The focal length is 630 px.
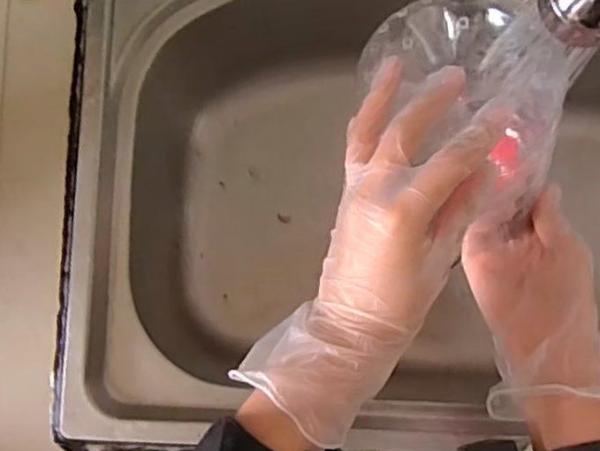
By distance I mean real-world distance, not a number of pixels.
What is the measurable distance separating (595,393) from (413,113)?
0.195 metres

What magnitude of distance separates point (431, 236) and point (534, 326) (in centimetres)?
11.6

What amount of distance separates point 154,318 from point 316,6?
1.184 feet

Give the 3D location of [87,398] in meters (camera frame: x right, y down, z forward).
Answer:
(-0.159, 0.131, 0.471)

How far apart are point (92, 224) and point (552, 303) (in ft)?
1.107

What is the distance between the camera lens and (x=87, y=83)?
1.656 feet

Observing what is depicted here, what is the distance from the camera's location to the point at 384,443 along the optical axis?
1.487ft

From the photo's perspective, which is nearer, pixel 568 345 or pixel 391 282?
pixel 391 282

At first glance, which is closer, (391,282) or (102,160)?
(391,282)

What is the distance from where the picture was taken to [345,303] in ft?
1.007

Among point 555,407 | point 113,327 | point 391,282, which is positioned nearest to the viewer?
point 391,282

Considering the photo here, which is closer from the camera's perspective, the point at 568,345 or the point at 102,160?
the point at 568,345

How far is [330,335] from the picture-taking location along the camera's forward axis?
30.8 centimetres

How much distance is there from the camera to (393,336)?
0.302m

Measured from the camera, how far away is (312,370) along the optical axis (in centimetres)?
29.6

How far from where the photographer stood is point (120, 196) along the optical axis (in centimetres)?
50.9

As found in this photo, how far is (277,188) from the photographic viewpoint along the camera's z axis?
663 mm

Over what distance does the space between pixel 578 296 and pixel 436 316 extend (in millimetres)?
281

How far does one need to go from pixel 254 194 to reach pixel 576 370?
38.6 cm

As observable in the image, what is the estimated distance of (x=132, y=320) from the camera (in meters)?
0.501

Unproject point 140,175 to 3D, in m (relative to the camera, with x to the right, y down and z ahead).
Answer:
(-0.131, -0.039, 0.528)

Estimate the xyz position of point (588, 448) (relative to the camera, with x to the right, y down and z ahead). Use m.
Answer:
(0.161, 0.125, 0.336)

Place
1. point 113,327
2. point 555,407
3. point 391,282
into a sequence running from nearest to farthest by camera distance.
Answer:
point 391,282 < point 555,407 < point 113,327
